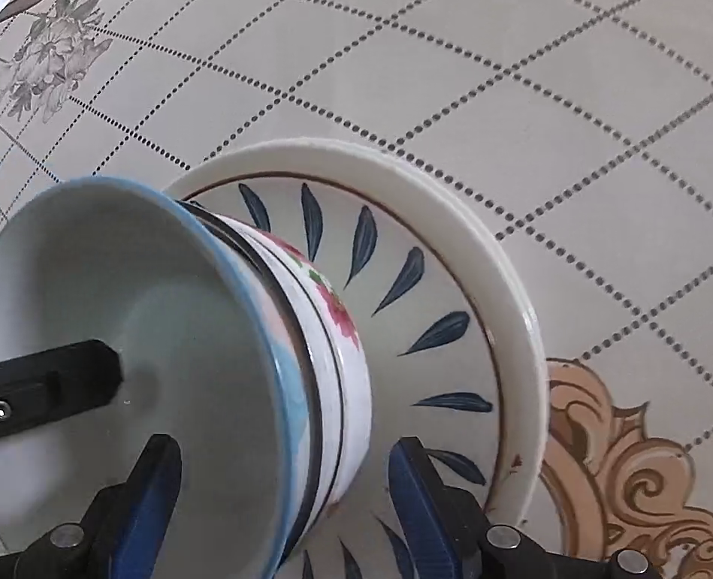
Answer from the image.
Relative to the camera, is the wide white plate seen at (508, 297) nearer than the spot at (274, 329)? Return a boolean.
false

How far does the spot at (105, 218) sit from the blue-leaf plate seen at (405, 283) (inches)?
about 3.8 inches

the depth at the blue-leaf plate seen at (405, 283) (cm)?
about 15.8 centimeters

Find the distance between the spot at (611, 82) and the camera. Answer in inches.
about 6.4 inches

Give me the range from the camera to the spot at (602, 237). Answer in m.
about 0.164 meters

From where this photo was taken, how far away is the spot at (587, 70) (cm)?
about 16.7 centimeters

